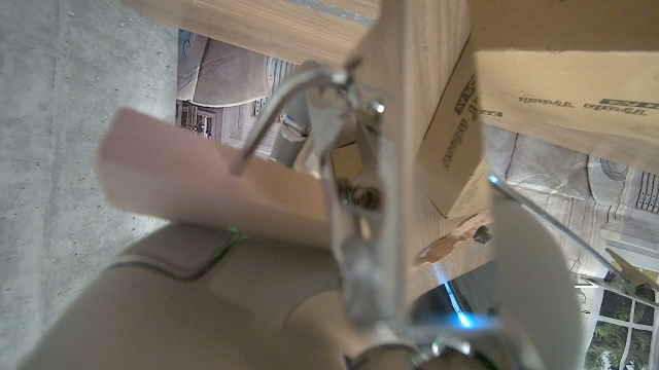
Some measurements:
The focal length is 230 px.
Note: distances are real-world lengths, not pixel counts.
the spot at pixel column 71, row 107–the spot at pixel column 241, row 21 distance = 14.6 inches
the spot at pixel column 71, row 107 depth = 17.3 inches
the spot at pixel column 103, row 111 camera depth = 19.5 inches
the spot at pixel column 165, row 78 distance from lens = 24.5 inches
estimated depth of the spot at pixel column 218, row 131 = 23.0 inches
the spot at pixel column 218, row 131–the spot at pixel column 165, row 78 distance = 8.6 inches
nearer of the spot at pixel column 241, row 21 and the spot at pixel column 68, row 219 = the spot at pixel column 241, row 21
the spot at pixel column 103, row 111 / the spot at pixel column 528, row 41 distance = 28.2 inches
